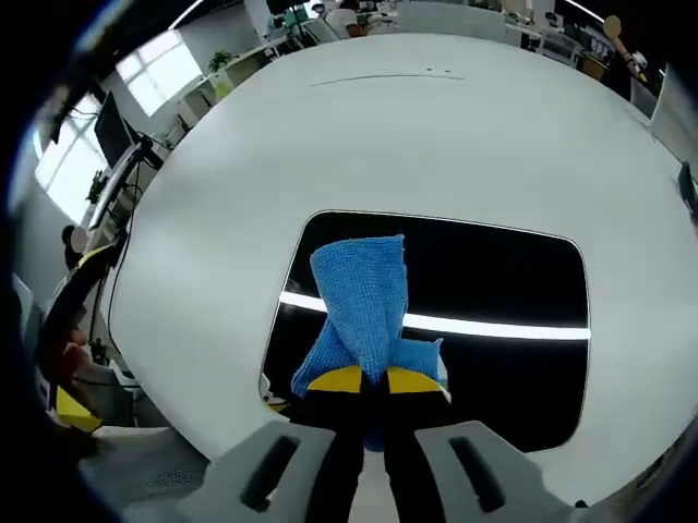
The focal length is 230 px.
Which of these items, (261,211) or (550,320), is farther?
(261,211)

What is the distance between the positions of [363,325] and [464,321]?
0.220 feet

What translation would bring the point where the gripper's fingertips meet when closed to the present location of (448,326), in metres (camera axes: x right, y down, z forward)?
(0.042, -0.018, 0.002)

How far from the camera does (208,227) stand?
218 mm

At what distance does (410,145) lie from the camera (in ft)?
0.666

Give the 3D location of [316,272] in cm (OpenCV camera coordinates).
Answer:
(-2.4, 0.4, 12.3)

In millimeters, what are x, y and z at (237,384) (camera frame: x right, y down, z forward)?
(-97, 93, 143)

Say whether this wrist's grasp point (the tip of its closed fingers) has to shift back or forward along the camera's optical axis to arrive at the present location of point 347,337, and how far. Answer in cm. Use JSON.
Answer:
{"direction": "back", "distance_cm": 2.2}

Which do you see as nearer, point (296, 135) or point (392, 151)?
point (392, 151)

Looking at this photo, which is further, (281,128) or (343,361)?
(281,128)

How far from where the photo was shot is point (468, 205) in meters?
0.164

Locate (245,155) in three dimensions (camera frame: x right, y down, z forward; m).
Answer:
(-0.157, -0.151, 0.259)

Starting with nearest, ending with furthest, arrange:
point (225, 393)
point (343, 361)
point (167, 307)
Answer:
point (343, 361)
point (225, 393)
point (167, 307)

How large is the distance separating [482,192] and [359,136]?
0.466 feet

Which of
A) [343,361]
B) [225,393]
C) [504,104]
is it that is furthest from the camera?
[504,104]

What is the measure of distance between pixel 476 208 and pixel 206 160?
39.7 centimetres

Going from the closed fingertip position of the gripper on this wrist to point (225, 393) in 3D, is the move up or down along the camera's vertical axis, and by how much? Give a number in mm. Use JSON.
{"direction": "down", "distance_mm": 49}

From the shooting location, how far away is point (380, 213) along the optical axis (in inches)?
6.85

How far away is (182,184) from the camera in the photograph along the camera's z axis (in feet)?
0.939

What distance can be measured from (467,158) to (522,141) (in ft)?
0.304

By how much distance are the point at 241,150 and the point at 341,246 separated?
0.880ft

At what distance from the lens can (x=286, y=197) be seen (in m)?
0.205

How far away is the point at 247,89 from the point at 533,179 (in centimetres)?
72.5

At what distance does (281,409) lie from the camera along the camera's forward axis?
0.129 metres

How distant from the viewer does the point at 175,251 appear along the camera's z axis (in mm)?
220

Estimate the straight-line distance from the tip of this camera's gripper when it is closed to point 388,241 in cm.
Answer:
6.9

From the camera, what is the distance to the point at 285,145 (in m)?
0.245
